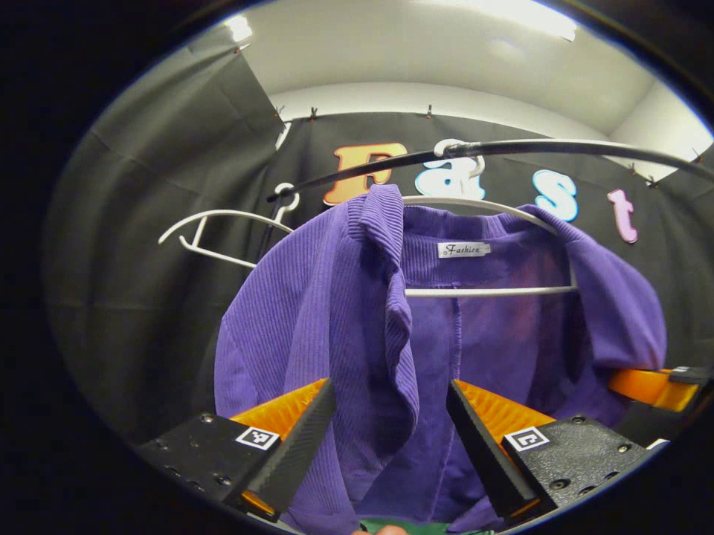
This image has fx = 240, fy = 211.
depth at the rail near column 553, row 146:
15 cm
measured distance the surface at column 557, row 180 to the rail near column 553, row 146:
74 cm
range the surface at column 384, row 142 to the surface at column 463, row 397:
102 cm
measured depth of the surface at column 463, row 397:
11 cm
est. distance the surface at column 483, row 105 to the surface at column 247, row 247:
137 cm
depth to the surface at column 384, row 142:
86 cm
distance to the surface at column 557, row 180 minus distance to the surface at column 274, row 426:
51 cm
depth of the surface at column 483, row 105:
83 cm
